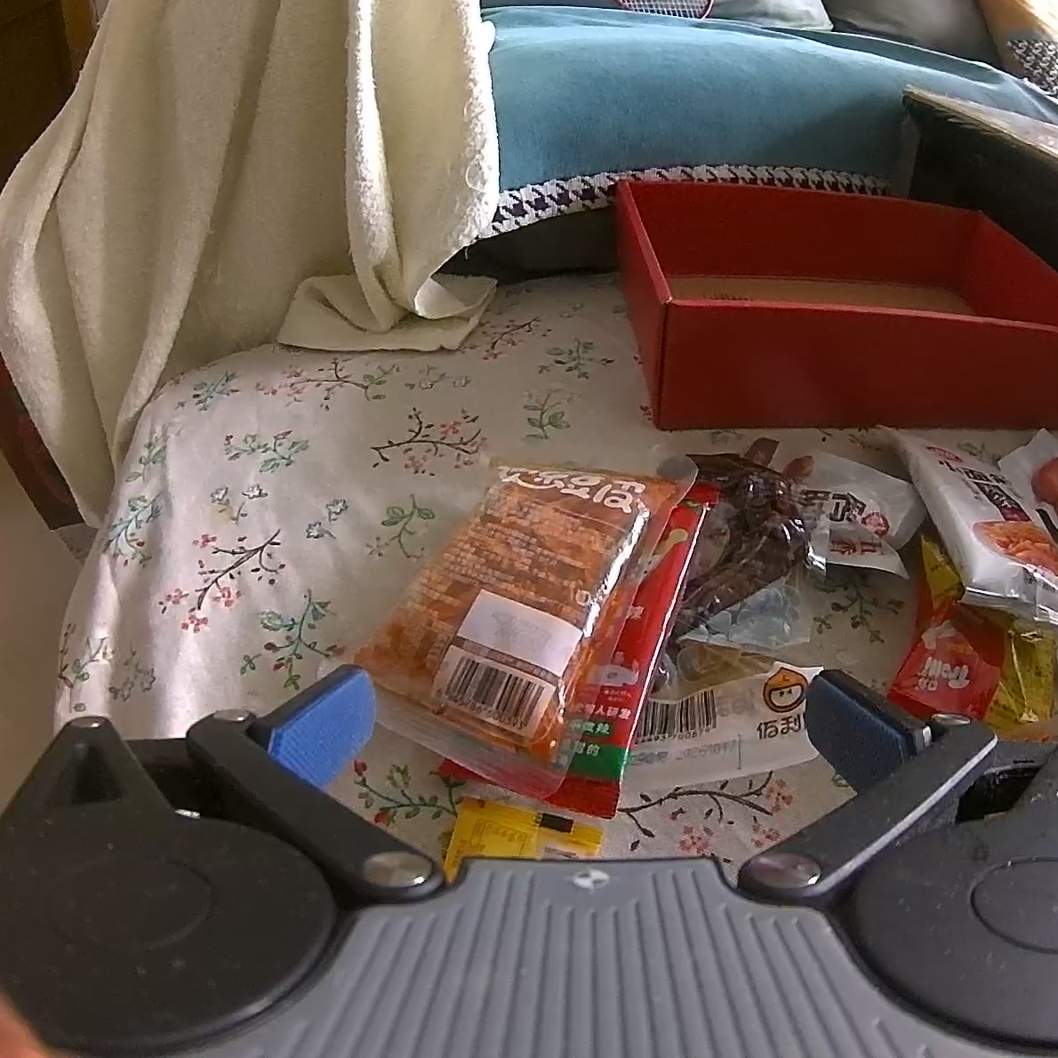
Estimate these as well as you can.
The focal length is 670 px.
- the orange snack pack at pixel x=483, y=658 est. width: 6.7 centimeters
- greater camera distance (the white noodle-snack bag at pixel x=1011, y=566, the red box at pixel x=862, y=333): the red box
- estimated depth of the orange snack pack at pixel x=483, y=658: 19.8 centimeters
